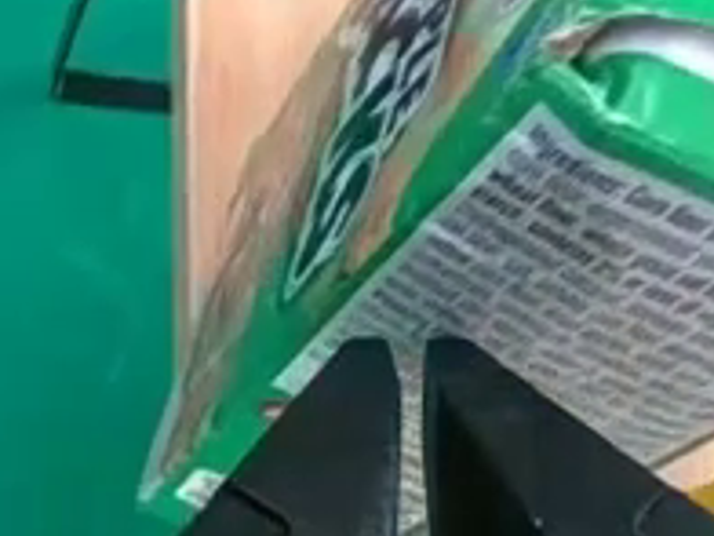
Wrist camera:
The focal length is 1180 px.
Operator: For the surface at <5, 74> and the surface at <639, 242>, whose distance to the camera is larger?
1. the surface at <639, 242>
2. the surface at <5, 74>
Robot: 2. the surface at <5, 74>
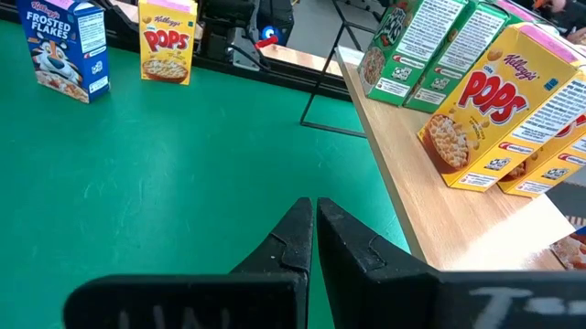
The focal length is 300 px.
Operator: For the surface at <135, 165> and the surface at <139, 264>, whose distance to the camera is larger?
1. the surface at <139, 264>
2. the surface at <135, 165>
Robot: 2. the surface at <135, 165>
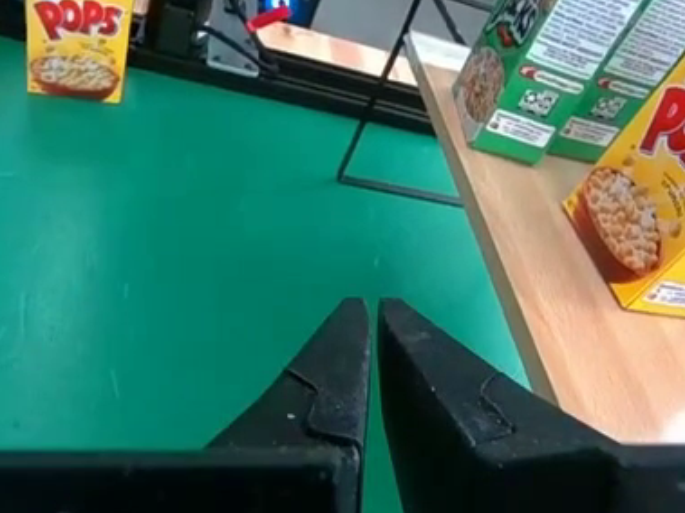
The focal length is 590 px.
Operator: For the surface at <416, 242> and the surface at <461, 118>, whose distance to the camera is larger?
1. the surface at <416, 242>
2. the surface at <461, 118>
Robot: 1. the surface at <416, 242>
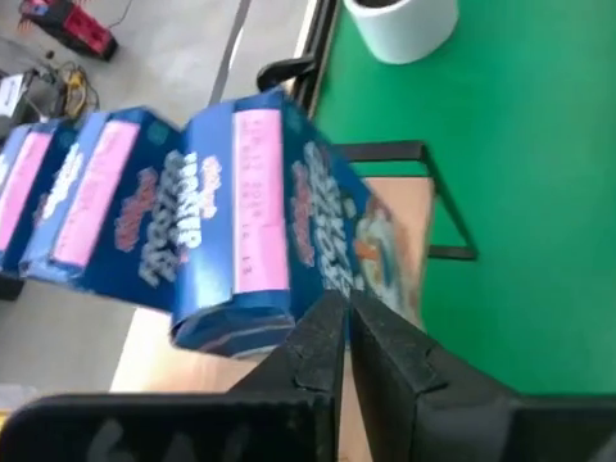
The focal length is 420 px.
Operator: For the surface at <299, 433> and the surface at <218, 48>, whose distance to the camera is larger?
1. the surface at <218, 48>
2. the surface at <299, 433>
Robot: 1. the surface at <218, 48>
